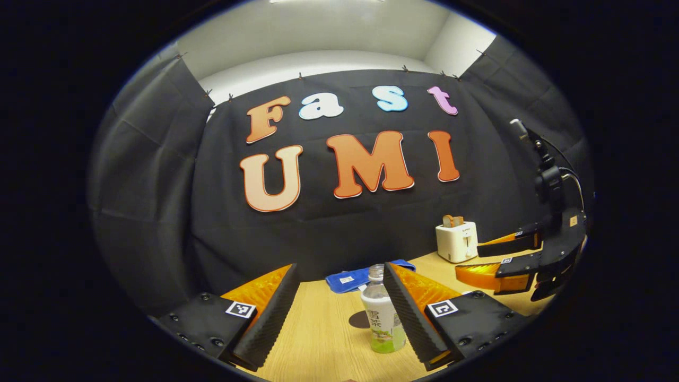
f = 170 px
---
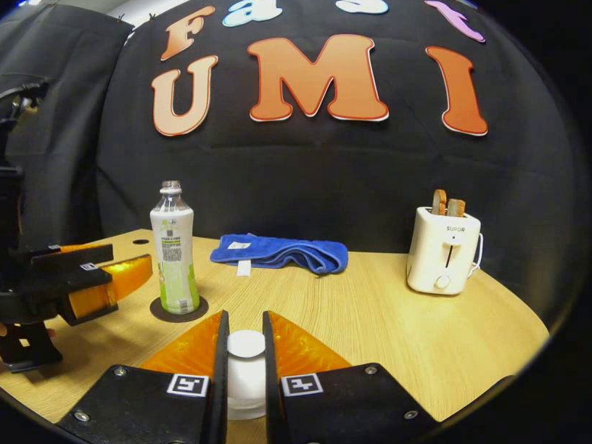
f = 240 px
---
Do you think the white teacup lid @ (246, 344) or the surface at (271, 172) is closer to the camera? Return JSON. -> {"estimate": "white teacup lid @ (246, 344)"}
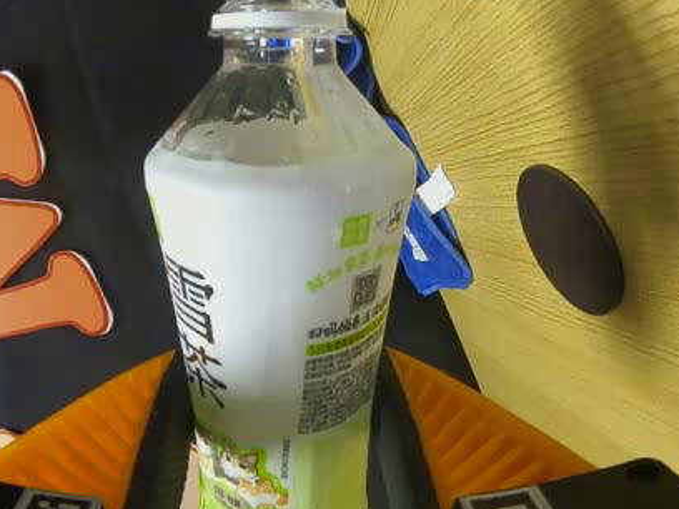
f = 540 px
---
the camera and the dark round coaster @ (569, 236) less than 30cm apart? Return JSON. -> {"estimate": true}
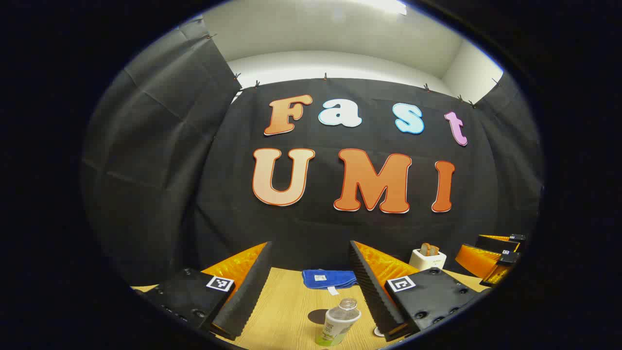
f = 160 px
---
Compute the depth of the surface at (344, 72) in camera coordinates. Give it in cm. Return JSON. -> {"estimate_cm": 92.7}
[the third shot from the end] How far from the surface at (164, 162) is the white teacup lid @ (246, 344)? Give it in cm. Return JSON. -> {"estimate_cm": 72.9}
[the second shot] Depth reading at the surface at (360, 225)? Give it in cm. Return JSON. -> {"estimate_cm": 59.4}
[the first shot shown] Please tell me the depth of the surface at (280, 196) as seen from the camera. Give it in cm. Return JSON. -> {"estimate_cm": 65.1}
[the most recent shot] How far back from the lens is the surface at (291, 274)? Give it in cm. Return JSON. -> {"estimate_cm": 57.8}
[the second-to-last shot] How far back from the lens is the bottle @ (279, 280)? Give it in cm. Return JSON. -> {"estimate_cm": 9.0}
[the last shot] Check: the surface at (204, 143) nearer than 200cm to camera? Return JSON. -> {"estimate": true}
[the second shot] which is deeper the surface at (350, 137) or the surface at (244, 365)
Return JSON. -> {"estimate": "surface at (350, 137)"}
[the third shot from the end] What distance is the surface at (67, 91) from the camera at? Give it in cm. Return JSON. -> {"estimate_cm": 41.5}
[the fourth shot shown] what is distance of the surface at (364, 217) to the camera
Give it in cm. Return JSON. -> {"estimate_cm": 61.0}
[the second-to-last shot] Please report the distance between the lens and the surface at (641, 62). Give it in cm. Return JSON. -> {"estimate_cm": 13.9}
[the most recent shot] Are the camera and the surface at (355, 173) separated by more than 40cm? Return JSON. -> {"estimate": true}
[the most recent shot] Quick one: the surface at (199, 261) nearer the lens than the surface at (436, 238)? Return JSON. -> {"estimate": false}
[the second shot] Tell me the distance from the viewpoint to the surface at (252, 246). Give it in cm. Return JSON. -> {"estimate_cm": 60.1}
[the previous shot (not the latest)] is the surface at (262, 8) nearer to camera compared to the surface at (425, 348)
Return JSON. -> {"estimate": true}
